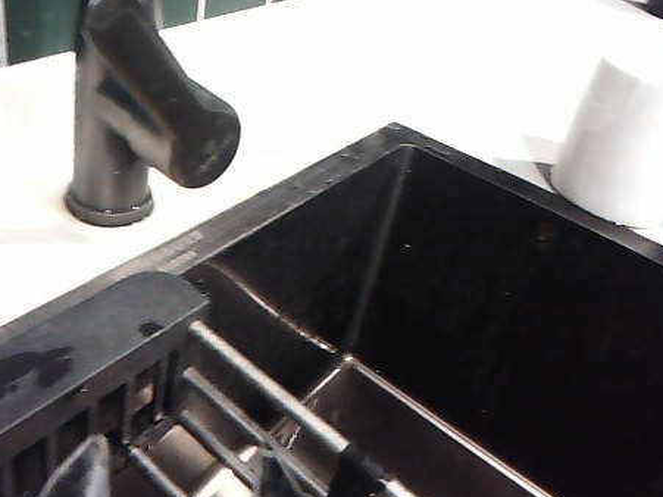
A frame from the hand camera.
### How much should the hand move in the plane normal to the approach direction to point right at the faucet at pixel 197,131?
Shift 0.014 meters left and 0.032 meters down.

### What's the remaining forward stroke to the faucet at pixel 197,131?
0.193 meters more.

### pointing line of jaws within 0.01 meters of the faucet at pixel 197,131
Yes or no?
No

